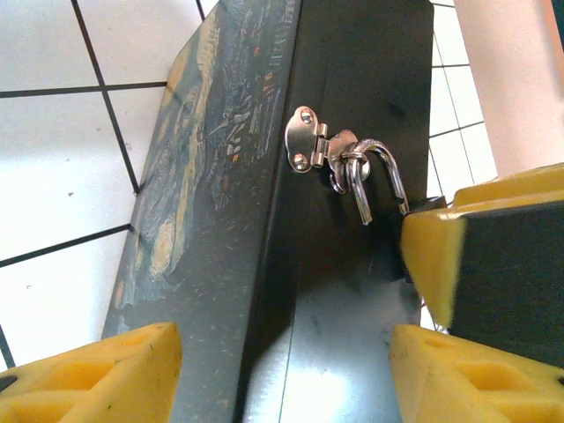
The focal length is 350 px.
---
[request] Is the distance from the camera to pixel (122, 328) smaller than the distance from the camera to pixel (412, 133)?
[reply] nope
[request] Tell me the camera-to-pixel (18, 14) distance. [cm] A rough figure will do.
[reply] 22
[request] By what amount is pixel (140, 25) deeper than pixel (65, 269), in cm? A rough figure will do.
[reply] 5
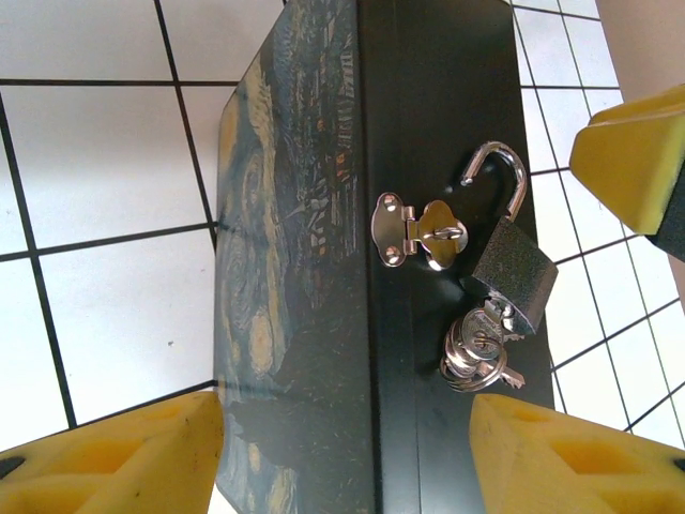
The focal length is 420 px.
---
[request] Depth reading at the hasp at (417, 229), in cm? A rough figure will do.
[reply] 13
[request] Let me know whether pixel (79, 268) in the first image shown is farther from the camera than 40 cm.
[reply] nope
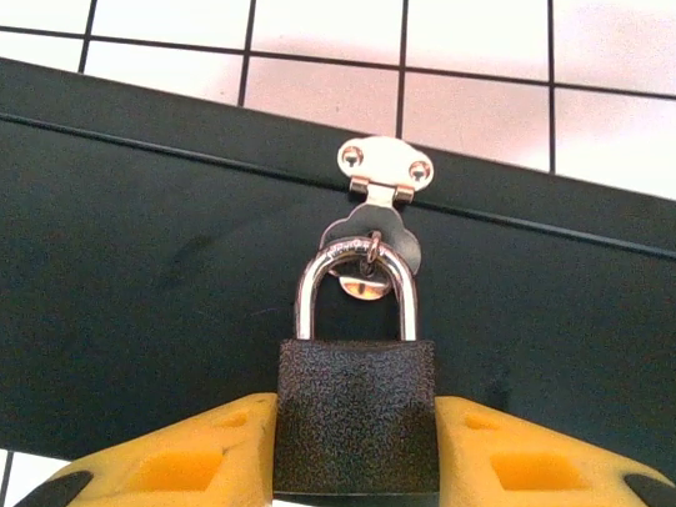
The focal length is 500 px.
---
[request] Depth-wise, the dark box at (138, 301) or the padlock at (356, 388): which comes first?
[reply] padlock
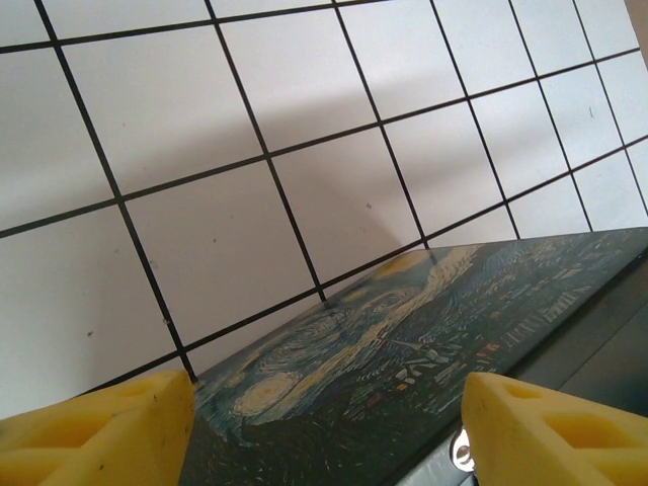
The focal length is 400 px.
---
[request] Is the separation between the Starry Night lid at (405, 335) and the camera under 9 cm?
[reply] nope
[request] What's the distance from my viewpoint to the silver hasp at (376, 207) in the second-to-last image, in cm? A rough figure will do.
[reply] 11
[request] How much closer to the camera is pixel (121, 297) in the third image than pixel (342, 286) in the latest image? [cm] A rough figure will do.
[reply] 18
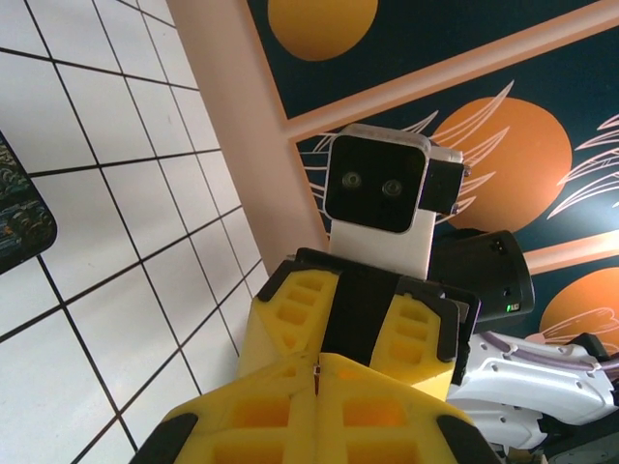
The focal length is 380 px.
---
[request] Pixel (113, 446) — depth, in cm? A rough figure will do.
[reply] 30
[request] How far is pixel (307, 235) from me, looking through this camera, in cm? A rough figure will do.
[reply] 72
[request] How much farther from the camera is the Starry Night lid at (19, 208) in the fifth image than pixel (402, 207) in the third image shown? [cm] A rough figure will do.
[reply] 7
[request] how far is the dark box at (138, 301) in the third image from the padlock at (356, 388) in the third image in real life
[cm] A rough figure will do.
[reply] 5
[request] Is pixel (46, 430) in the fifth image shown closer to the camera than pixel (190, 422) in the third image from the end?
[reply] nope
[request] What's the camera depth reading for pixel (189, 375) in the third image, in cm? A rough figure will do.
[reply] 11
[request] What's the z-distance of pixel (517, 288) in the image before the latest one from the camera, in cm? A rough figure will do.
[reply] 16
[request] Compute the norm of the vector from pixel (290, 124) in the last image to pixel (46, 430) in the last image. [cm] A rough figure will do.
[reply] 55
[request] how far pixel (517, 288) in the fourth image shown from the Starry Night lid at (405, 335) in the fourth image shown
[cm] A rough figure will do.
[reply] 5
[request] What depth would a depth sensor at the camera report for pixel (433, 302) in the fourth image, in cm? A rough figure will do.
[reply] 19
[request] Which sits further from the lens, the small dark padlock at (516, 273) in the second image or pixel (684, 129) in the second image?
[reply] small dark padlock at (516, 273) in the second image
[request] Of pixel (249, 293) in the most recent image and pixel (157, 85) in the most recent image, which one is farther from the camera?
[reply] pixel (249, 293) in the most recent image
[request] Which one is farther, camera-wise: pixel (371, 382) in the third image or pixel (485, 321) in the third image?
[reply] pixel (485, 321) in the third image
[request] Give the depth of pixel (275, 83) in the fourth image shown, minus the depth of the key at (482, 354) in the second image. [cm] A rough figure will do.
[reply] 16
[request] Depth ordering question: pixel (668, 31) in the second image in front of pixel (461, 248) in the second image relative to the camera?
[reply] nope
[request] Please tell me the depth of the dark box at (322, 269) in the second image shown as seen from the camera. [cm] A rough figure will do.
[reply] 15
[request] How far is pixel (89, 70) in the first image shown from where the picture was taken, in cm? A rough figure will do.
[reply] 24
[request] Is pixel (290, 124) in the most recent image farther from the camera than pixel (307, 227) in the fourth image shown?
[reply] yep
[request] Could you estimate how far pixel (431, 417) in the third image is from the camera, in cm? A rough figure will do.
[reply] 9
